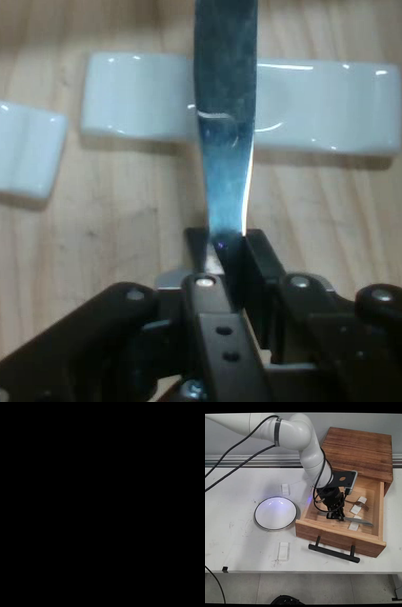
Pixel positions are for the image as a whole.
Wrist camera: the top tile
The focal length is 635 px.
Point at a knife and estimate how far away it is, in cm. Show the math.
Location: (223, 76)
Edge pixels: (195, 89), (255, 91)
Apparent span = sqrt((255 - 195)^2 + (91 - 89)^2) = 60 px
Actual span: about 1.7 cm
Depth = focal length * actual span / apparent span = 635 * 1.7 / 60 = 18.0 cm
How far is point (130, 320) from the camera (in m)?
0.12
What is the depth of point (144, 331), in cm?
13.0
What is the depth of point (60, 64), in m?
0.25
